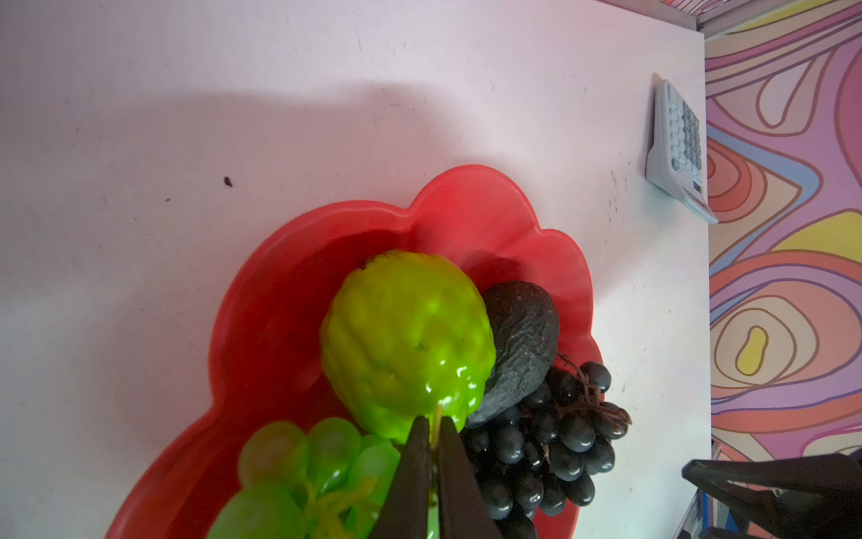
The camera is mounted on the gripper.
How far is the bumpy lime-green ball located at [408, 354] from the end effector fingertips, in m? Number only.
0.025
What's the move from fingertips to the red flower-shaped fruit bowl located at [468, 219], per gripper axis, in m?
right 0.020, then up 0.036, then forward 0.090
